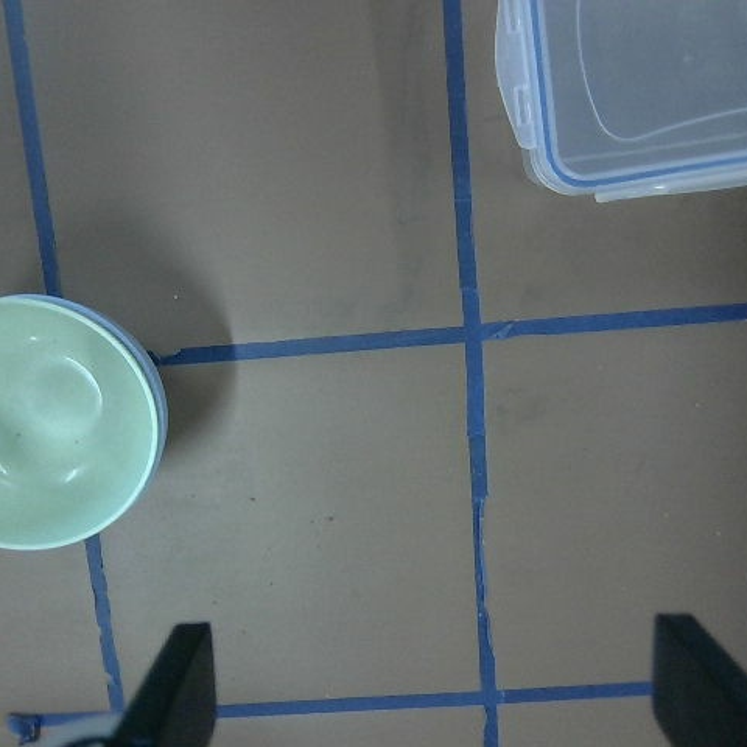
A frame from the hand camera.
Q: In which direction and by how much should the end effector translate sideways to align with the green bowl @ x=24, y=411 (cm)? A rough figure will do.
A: It's 22 cm left.
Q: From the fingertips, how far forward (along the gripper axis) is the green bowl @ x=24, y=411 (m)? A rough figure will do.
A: That'd be 0.27 m.
